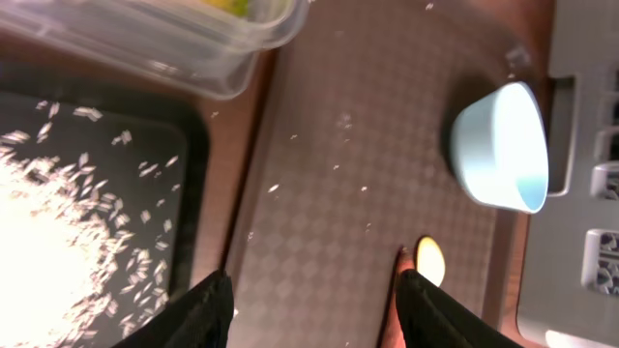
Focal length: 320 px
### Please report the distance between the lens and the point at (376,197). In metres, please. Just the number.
0.281

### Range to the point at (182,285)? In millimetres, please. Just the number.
208

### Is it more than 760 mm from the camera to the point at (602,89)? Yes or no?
No.

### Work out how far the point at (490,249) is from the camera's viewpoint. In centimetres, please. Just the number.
34.5

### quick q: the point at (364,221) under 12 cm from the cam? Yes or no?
No.

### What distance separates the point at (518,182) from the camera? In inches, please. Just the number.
12.5

